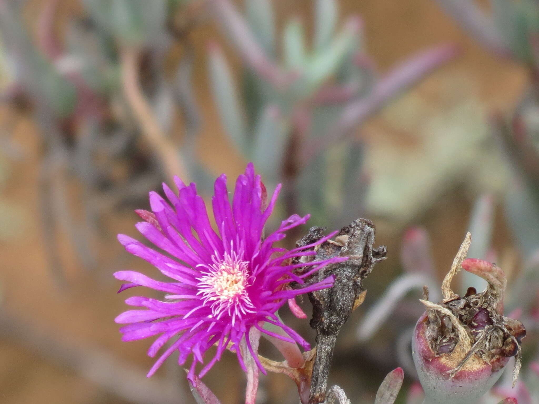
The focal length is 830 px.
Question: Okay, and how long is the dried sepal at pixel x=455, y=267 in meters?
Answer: 0.01 metres

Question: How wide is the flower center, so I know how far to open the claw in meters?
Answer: 0.01 metres

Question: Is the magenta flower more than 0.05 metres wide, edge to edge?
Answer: nope

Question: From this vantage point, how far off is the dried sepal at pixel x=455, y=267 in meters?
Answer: 0.13 metres

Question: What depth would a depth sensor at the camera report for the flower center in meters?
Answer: 0.15 metres

